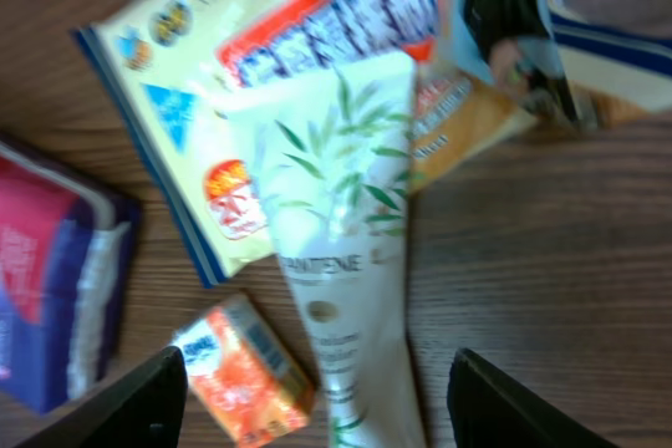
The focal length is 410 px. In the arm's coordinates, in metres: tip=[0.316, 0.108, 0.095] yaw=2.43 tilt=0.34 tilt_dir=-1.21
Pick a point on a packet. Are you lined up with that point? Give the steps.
Packet: at (250, 385)
Going straight down, the gripper lands at: (359, 284)
Error right in the picture ≈ -0.058 m
Error up in the picture ≈ -0.072 m
Picture right, in the arm's axes = (cos(yaw), sin(yaw)) = (cos(2.43), sin(2.43)) = (-0.757, 0.653)
Picture up, in the arm's axes = (-sin(yaw), cos(yaw)) = (-0.653, -0.757)
Move = error right × picture right + error up × picture up = -0.058 × (-0.757, 0.653) + (-0.072) × (-0.653, -0.757) = (0.091, 0.017) m
New position = tip + move = (0.316, 0.108) + (0.091, 0.017) = (0.407, 0.125) m
Distance to move = √(0.091² + 0.017²) = 0.093 m
Lined up (within 0.02 m)? 0.093 ≥ 0.02, so no
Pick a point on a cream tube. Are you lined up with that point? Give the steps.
Cream tube: at (320, 125)
Going straight down, the gripper lands at: (359, 284)
Error right in the picture ≈ -0.018 m
Error up in the picture ≈ 0.055 m
Picture right, in the arm's axes = (cos(yaw), sin(yaw)) = (cos(2.43), sin(2.43)) = (-0.757, 0.653)
Picture up, in the arm's axes = (-sin(yaw), cos(yaw)) = (-0.653, -0.757)
Move = error right × picture right + error up × picture up = -0.018 × (-0.757, 0.653) + 0.055 × (-0.653, -0.757) = (-0.022, -0.053) m
New position = tip + move = (0.316, 0.108) + (-0.022, -0.053) = (0.294, 0.055) m
Distance to move = √((-0.022)² + (-0.053)²) = 0.057 m
Lined up (within 0.02 m)? 0.057 ≥ 0.02, so no
